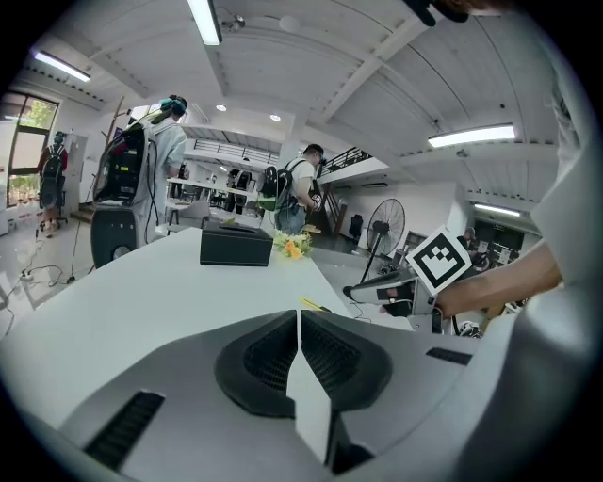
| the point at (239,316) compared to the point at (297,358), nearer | the point at (297,358) |
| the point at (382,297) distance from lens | 0.20 m |
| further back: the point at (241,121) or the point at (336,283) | the point at (241,121) |
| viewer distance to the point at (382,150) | 2.51 m |
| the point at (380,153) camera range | 2.54 m |
